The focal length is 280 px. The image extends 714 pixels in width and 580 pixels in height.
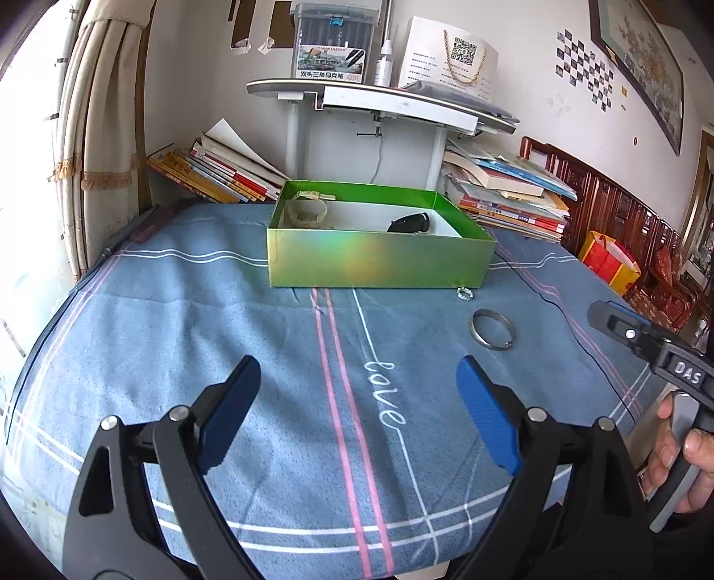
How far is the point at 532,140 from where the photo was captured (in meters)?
0.643

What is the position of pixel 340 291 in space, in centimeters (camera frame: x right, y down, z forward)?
(-1.9, 1.0, 31.2)

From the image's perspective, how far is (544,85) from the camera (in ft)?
1.792

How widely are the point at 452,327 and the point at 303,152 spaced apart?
53.8 cm

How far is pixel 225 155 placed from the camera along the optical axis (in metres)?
0.416

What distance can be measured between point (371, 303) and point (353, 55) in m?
0.444

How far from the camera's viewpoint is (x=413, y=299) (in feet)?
1.034

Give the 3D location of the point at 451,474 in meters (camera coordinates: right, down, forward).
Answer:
(0.067, 0.135, 0.151)

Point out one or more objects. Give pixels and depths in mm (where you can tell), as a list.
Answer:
- green box (379, 258): 298 mm
- bangle (491, 329)
- white shelf (379, 101): 325 mm

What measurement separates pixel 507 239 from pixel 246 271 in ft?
1.624

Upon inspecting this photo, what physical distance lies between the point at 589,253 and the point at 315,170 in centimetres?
92.6

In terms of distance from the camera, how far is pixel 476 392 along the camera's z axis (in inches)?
3.57

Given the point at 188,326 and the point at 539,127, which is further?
the point at 539,127

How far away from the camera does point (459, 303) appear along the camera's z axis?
1.046ft

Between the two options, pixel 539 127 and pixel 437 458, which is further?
pixel 539 127

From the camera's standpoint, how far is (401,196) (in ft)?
1.529

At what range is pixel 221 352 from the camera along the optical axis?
217 millimetres

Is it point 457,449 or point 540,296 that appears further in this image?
point 540,296
